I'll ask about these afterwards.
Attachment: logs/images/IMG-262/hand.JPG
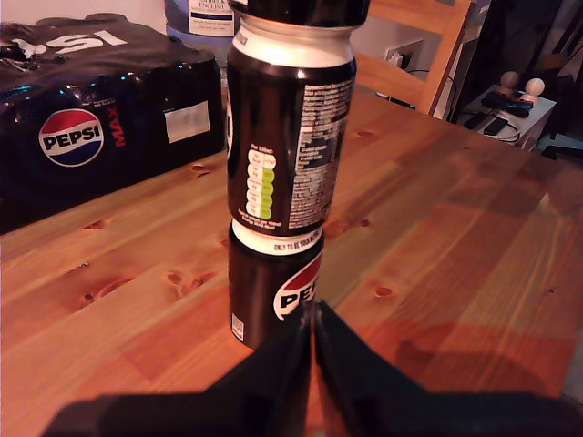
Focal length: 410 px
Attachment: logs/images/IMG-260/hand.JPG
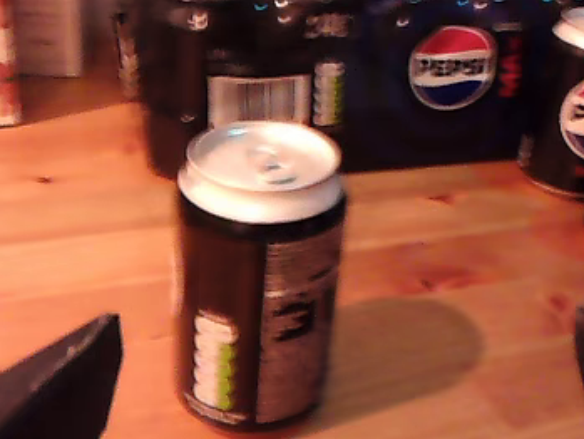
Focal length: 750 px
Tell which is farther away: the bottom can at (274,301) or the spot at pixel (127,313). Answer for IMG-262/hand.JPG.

the spot at pixel (127,313)

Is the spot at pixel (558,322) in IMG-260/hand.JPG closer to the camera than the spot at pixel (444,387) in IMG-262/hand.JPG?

no

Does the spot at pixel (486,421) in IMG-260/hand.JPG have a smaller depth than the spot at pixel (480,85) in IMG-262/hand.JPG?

yes

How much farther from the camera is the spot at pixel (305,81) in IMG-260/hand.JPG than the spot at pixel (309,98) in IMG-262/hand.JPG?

27.8 centimeters

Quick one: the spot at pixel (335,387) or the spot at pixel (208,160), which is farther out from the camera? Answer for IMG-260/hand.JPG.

the spot at pixel (335,387)

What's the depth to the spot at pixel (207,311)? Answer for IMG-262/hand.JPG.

34.1 centimeters

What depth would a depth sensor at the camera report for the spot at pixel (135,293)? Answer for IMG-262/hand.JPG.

35.0 centimeters

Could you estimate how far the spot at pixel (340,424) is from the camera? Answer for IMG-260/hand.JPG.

32.4 centimeters

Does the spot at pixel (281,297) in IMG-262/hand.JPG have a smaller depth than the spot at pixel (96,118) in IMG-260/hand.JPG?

yes

